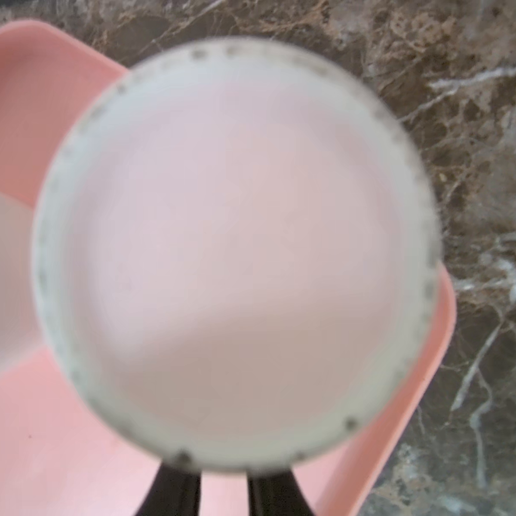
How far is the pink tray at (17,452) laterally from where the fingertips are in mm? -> 108 millimetres left
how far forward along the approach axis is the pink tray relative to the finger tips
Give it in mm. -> 31 millimetres
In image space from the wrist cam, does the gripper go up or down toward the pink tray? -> down
